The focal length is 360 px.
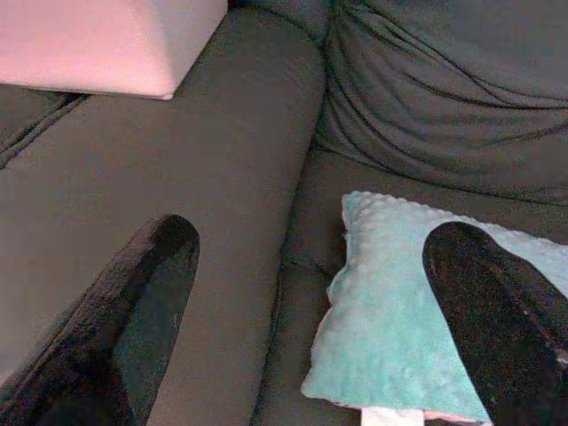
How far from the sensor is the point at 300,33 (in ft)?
1.886

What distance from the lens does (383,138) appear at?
1.866ft

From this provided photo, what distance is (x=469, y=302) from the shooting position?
0.268 feet

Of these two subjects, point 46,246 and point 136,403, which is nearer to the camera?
point 136,403

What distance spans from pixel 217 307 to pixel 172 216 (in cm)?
17.0

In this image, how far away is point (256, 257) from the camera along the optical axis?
12.02 inches

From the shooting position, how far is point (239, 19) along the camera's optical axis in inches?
20.85

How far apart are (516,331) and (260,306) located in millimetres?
240

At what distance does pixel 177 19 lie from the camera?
32.3 cm

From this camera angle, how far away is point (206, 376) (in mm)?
231

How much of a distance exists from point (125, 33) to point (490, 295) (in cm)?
31.1

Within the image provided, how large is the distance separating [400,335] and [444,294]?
0.195m

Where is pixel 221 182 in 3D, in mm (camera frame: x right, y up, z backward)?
(-56, 27, -312)

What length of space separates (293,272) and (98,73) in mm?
268

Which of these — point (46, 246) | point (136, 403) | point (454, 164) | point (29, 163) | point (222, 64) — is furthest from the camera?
point (454, 164)

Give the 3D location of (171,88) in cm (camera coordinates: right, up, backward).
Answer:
(-10.9, 11.9, -34.3)

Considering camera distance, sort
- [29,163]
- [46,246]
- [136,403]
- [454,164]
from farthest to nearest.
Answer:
[454,164] → [29,163] → [46,246] → [136,403]

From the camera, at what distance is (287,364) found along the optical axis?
1.035ft

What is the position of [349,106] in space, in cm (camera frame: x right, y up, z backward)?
(10.0, 17.1, -57.6)

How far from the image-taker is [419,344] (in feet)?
0.876

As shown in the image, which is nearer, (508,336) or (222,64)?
(508,336)

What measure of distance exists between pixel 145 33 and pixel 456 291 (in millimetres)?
298

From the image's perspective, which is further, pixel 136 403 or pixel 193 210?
pixel 193 210
